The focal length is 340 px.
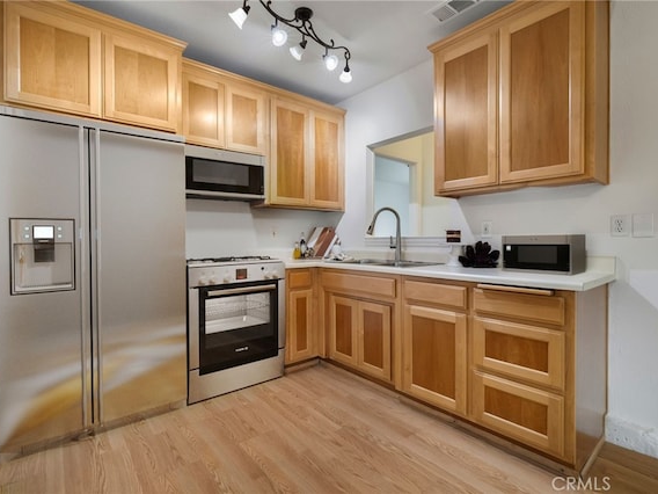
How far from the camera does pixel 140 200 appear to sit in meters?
2.08

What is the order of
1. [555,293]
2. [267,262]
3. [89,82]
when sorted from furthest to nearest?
[267,262] → [89,82] → [555,293]

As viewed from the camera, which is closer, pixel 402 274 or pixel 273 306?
pixel 402 274

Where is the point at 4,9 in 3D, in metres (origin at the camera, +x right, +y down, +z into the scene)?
(-1.77, -1.29, 1.77)

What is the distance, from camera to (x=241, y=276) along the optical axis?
2565 mm

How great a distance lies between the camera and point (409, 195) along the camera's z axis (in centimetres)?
386

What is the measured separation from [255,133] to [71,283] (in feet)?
5.96

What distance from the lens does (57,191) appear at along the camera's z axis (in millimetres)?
1819

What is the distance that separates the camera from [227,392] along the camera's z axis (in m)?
2.50

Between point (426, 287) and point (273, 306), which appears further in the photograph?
point (273, 306)

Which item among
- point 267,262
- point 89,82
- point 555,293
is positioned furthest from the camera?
point 267,262

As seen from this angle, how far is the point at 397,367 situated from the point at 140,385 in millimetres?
1689

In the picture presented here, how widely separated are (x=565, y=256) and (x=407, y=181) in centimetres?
223

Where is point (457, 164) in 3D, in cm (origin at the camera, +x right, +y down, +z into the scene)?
(87, -57, 235)

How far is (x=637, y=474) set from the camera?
5.52ft

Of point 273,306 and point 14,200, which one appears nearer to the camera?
point 14,200

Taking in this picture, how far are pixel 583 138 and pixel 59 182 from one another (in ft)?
9.35

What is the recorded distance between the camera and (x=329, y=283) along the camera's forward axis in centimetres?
292

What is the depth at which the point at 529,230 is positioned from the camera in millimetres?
2314

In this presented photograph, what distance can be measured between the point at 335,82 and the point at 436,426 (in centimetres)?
297

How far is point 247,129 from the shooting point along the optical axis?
9.53ft

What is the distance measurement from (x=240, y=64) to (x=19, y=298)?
2.35 metres

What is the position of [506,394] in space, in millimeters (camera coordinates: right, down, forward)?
(932, 776, 1818)
